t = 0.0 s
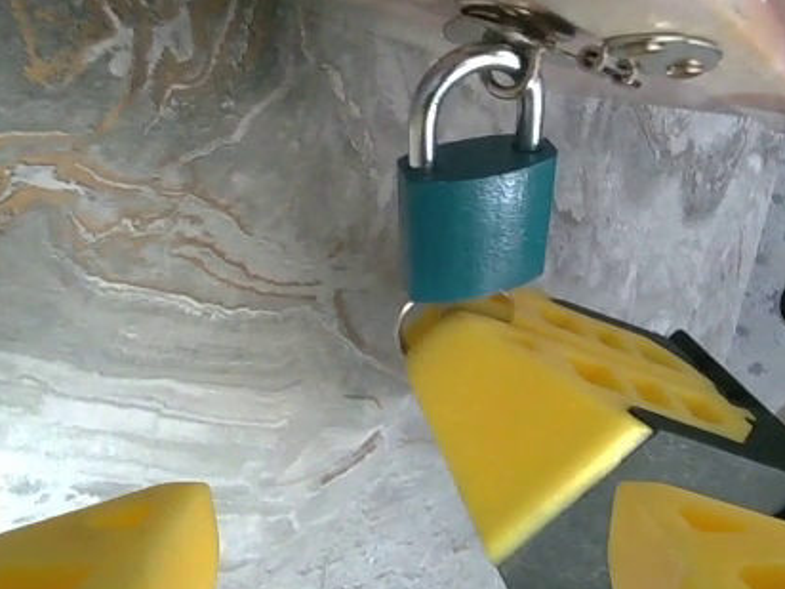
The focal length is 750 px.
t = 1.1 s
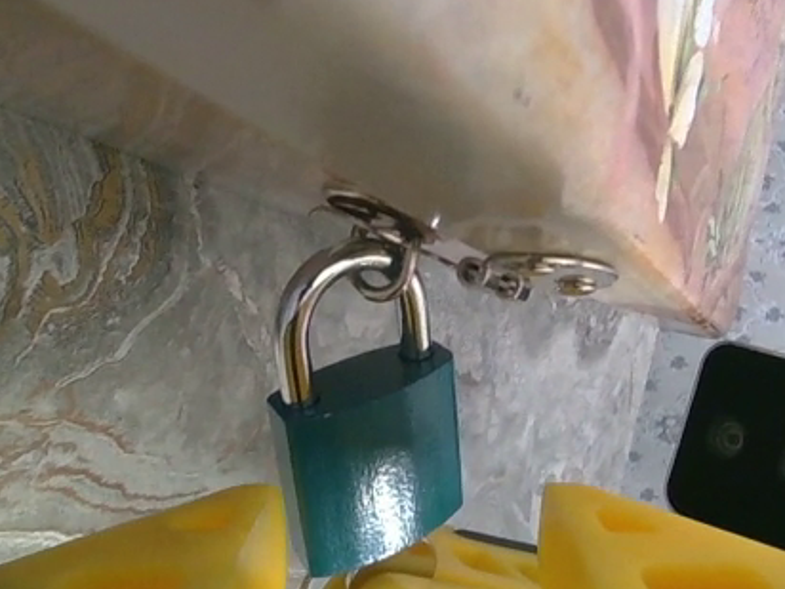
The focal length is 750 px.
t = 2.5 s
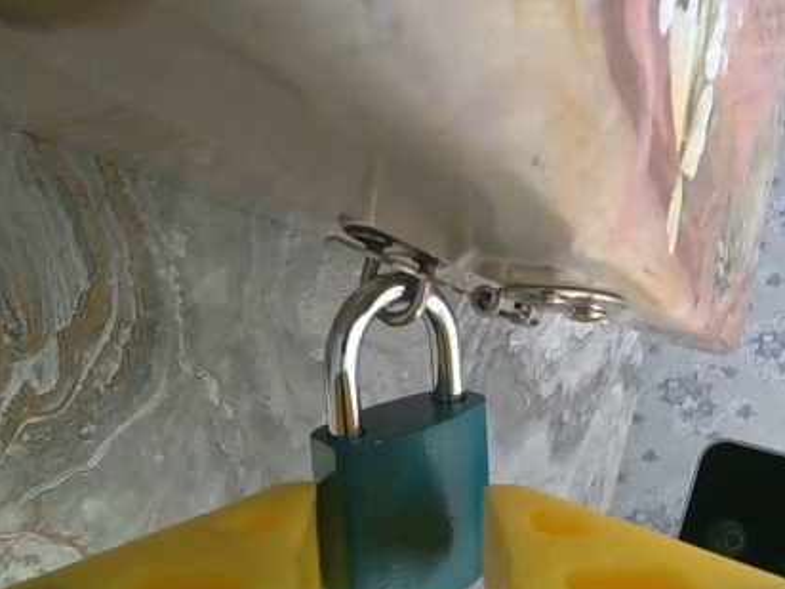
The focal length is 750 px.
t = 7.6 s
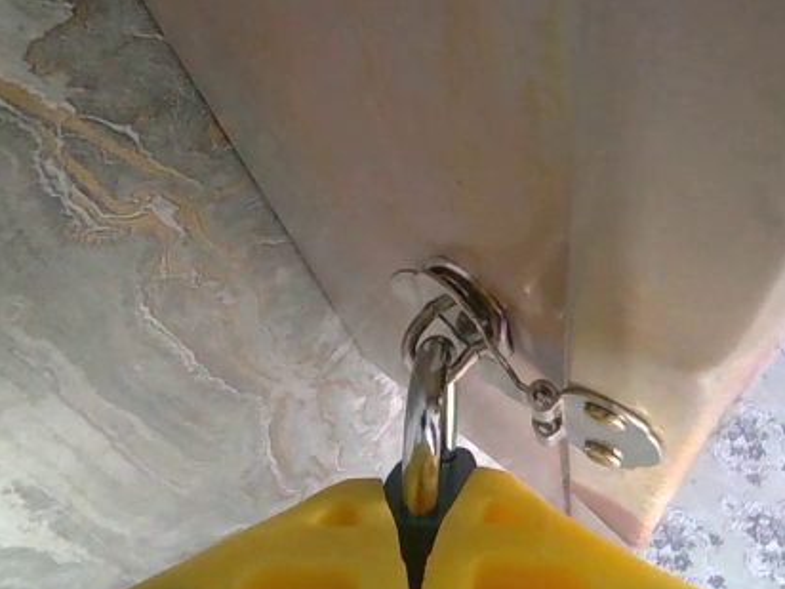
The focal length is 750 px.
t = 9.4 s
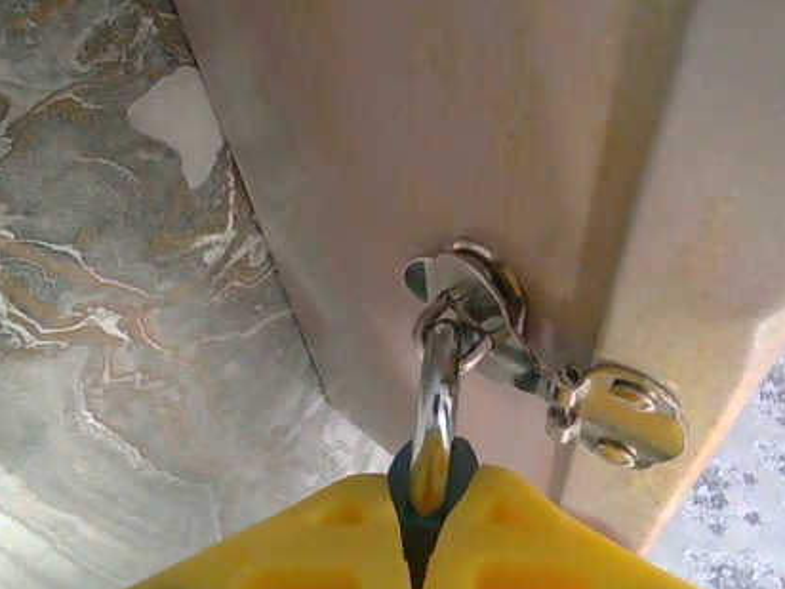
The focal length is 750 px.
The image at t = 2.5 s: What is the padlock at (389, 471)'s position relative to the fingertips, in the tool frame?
0.3 cm to the left, 0.9 cm up, 0.0 cm back

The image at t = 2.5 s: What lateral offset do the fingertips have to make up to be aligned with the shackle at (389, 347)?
0.6 cm to the left

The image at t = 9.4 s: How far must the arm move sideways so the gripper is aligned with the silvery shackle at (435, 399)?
0.3 cm to the right

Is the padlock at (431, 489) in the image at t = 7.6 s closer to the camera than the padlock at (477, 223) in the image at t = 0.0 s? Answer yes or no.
yes

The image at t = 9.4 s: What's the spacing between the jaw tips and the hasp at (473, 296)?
approximately 2.9 cm

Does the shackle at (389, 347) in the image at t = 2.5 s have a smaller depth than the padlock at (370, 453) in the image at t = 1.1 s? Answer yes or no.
no

